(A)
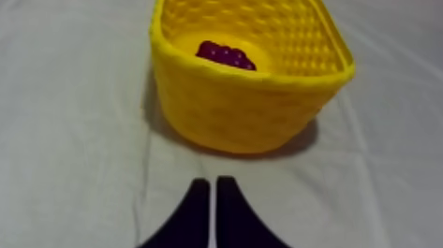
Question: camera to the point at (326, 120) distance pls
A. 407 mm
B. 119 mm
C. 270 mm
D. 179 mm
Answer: A

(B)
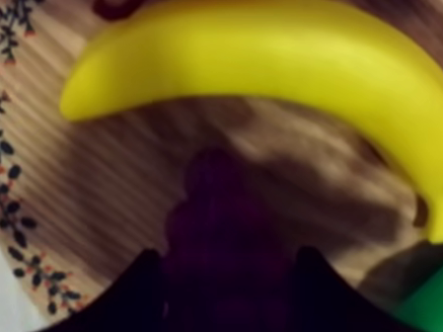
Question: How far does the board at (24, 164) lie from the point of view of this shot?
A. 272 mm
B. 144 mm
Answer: B

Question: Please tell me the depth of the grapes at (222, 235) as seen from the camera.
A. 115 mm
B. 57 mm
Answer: A

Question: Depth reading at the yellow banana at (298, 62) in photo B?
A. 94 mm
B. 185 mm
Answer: A

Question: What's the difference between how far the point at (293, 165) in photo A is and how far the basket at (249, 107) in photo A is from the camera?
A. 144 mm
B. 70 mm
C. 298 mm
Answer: B

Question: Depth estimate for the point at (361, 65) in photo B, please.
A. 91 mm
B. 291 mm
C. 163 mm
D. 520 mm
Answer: A

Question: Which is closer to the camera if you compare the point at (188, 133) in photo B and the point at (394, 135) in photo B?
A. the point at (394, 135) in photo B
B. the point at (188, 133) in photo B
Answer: A

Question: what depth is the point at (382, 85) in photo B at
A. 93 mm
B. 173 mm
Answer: A

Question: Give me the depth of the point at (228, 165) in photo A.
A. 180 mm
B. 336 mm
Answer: B

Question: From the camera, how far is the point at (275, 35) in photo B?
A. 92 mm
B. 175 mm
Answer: A

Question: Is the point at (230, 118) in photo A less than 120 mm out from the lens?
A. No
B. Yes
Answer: A

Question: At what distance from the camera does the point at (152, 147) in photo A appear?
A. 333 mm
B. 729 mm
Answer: A

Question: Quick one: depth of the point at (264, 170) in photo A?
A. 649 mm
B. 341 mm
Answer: B

